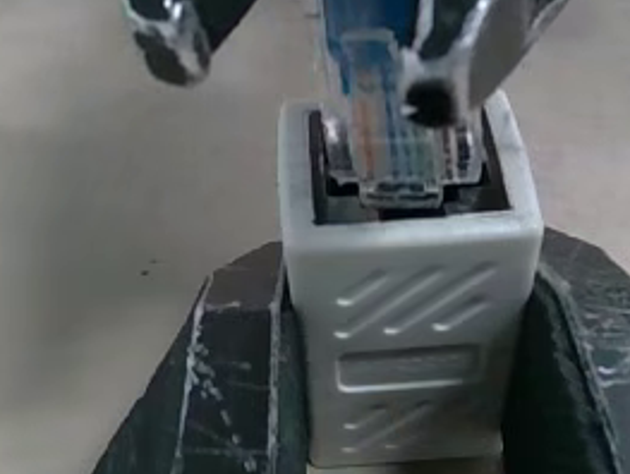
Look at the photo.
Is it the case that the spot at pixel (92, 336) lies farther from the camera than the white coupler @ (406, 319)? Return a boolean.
true

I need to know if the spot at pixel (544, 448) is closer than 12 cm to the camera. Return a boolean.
true

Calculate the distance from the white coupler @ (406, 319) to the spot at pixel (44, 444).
Somewhere around 40 mm.

